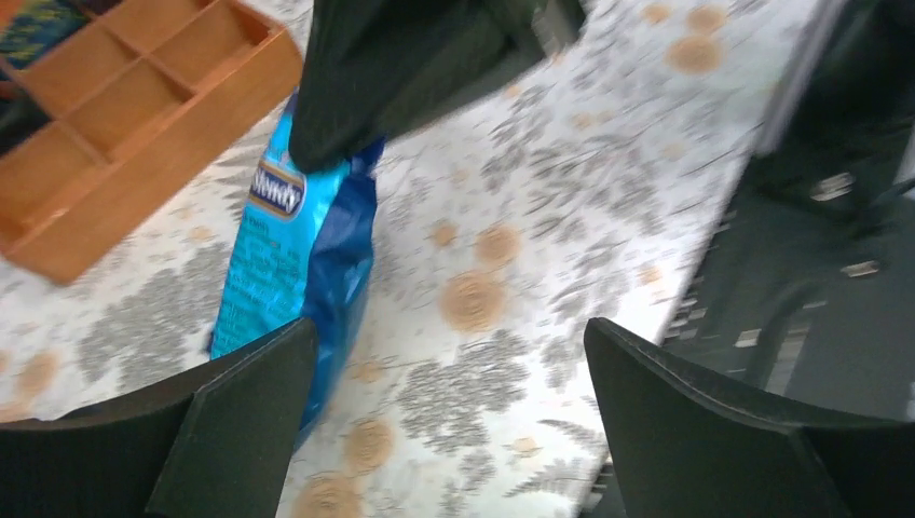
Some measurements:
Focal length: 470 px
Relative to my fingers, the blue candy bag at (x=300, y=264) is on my left.
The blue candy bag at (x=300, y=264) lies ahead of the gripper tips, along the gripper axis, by 1.6 centimetres.
